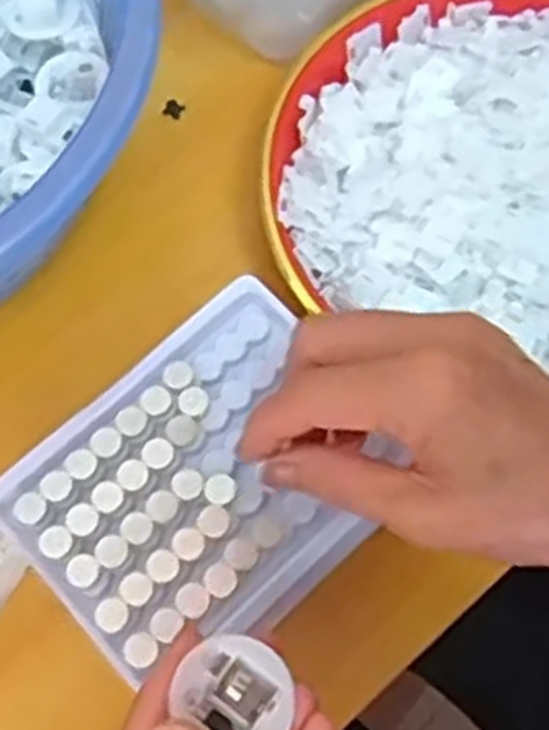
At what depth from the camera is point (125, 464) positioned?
368 mm

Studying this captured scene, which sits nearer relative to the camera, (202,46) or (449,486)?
(449,486)

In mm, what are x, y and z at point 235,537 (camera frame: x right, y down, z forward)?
(-13, 59, 361)

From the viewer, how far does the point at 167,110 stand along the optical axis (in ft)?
1.627

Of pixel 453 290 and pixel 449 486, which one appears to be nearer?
pixel 449 486

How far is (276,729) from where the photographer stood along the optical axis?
0.917 feet

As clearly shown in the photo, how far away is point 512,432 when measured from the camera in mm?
300

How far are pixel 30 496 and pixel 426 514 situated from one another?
0.455 feet

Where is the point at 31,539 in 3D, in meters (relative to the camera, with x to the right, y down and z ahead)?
(-0.083, 0.059, 0.359)

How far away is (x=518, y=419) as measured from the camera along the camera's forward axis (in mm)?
302

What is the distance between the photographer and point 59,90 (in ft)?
1.467

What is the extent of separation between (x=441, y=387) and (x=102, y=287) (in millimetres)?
221

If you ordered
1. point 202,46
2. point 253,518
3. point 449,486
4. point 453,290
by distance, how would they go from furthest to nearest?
point 202,46
point 453,290
point 253,518
point 449,486

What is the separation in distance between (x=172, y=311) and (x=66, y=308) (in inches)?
1.90

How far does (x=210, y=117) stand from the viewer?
49.9 cm

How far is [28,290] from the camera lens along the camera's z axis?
1.533 ft

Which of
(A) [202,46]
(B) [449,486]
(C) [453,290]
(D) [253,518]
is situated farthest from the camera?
(A) [202,46]

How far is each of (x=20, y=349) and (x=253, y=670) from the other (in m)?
0.229

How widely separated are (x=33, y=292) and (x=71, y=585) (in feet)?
0.529

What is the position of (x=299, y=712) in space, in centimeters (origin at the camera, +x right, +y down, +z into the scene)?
(0.7, 9.3, 28.4)

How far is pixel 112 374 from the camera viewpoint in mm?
480

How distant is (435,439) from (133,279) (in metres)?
0.216
